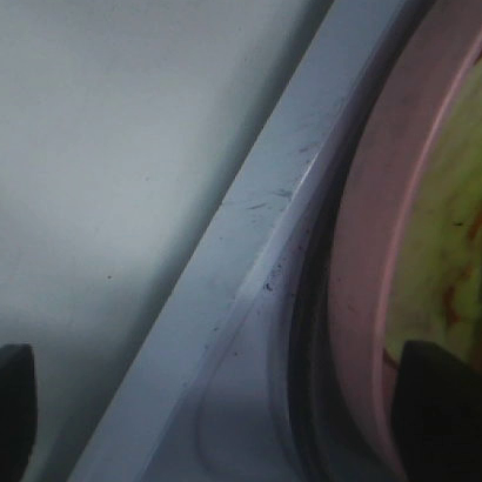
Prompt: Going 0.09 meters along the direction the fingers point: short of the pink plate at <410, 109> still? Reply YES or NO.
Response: NO

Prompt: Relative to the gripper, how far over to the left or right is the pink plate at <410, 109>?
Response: right: 0.052 meters

